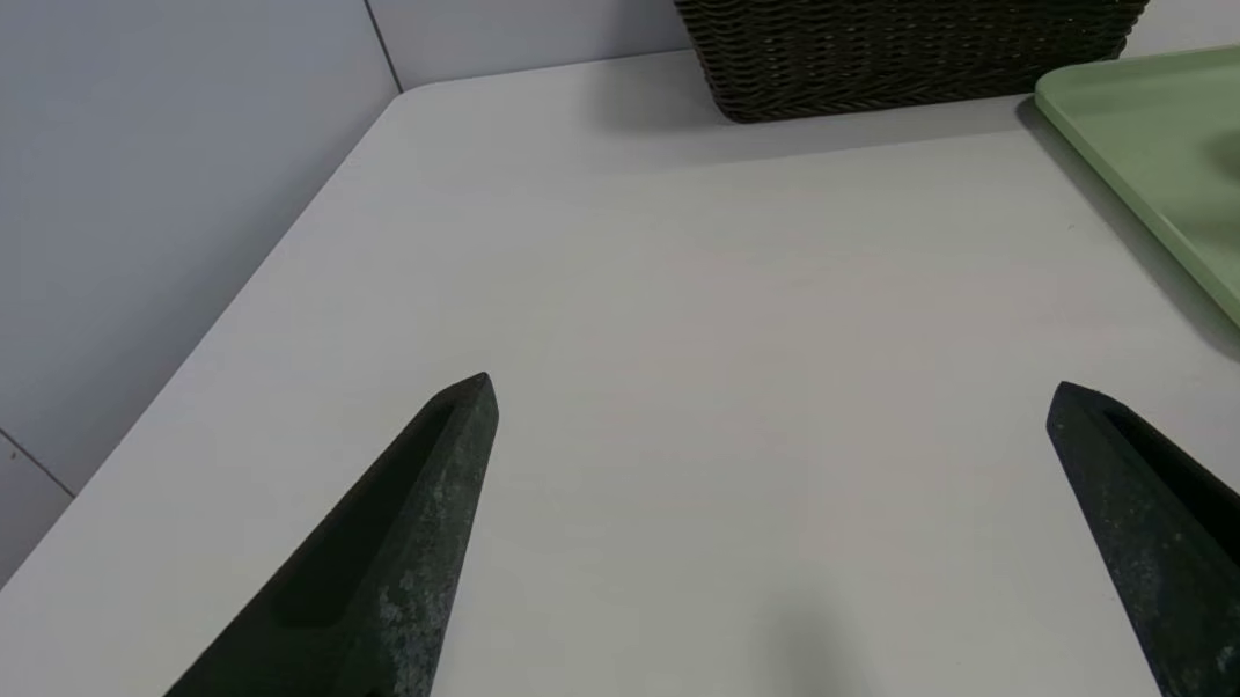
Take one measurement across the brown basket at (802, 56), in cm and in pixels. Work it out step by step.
Real size ≈ 22.5 cm
Edge pixels: (701, 61), (1094, 61)
Size in pixels = 1094 − 701 = 393 px
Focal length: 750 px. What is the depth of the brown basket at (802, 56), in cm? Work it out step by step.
Distance from the camera = focal length × real size / size in pixels = 750 × 22.5 / 393 = 42.9 cm
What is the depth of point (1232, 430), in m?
0.229
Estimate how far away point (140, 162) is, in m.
0.351
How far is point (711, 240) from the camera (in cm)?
35.2
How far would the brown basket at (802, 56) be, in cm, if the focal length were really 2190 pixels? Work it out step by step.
Distance from the camera = focal length × real size / size in pixels = 2190 × 22.5 / 393 = 125.4 cm
